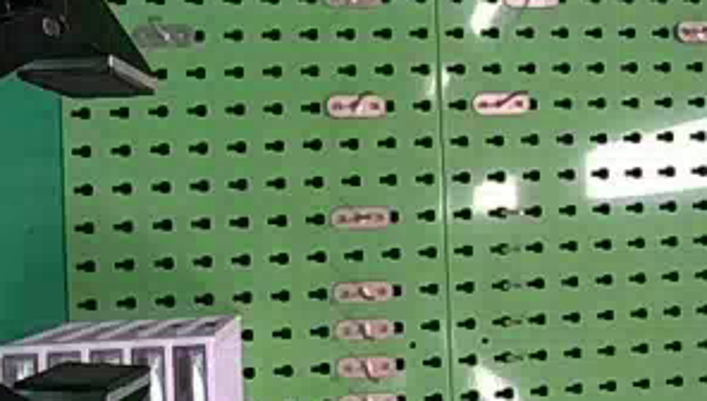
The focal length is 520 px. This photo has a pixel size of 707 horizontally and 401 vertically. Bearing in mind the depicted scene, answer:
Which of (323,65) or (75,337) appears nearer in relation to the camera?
(75,337)

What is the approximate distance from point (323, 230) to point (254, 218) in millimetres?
80

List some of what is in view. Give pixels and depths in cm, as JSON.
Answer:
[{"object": "pegboard", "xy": [588, 261], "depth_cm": 60.7}]

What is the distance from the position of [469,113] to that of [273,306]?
1.058 ft

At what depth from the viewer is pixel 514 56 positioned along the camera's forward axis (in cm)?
61.9

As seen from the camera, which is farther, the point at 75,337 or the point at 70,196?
the point at 70,196

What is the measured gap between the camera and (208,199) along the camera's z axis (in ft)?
1.96

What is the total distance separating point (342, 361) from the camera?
0.59m

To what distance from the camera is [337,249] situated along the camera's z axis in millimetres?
598

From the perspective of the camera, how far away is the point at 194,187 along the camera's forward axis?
61.3 centimetres

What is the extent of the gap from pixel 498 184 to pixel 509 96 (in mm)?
107

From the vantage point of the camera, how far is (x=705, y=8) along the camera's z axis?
2.061 ft

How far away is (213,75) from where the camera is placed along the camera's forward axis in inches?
24.03

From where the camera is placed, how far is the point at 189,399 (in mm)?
501

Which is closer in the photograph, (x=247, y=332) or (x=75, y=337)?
(x=75, y=337)

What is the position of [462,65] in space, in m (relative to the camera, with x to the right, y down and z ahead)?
(0.130, -0.160, 0.618)

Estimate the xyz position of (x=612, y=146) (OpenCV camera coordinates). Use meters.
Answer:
(0.316, -0.065, 0.616)

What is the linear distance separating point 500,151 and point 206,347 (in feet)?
1.29
